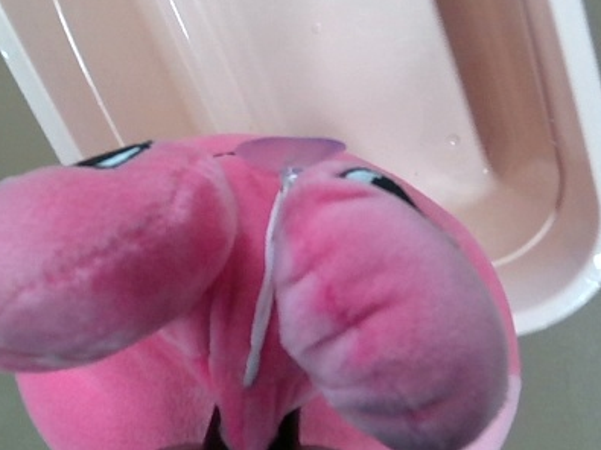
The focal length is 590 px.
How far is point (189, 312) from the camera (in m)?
0.128
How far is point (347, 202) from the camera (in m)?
0.114
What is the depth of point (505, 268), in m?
0.316
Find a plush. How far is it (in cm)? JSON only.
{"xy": [151, 283], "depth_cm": 10.9}
